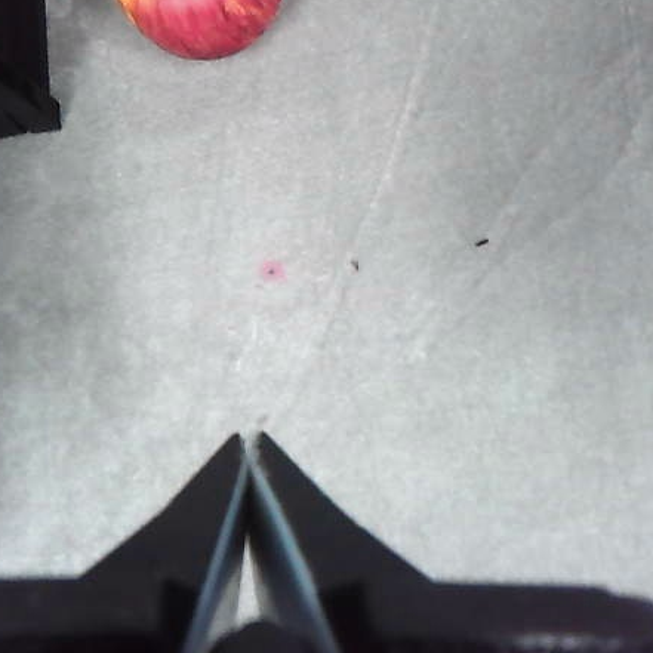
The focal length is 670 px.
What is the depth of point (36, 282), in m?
0.33
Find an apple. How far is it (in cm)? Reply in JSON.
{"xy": [197, 2], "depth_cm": 25.8}
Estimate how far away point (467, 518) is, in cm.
27.1
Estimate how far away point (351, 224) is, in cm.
29.3
